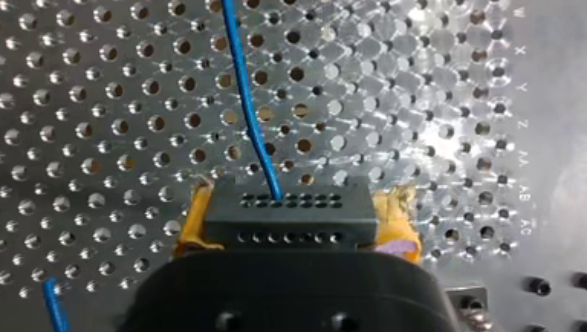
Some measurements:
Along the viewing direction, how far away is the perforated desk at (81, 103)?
About 25.4 centimetres

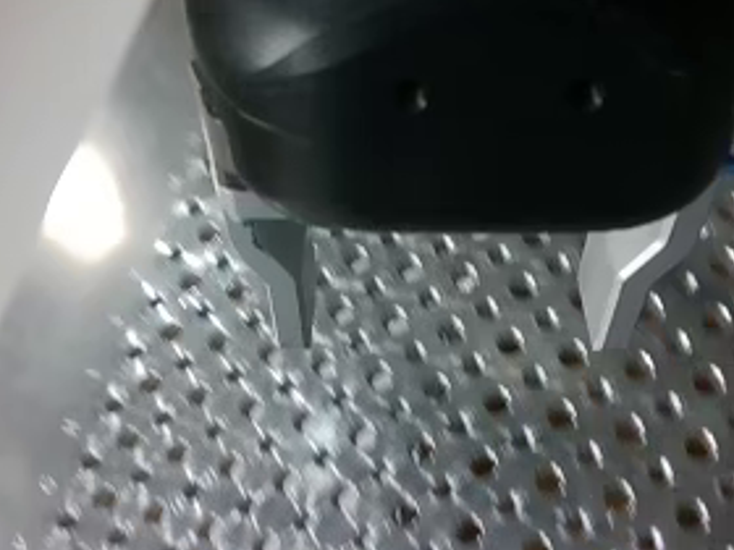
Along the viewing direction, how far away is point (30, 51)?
About 143.1 centimetres

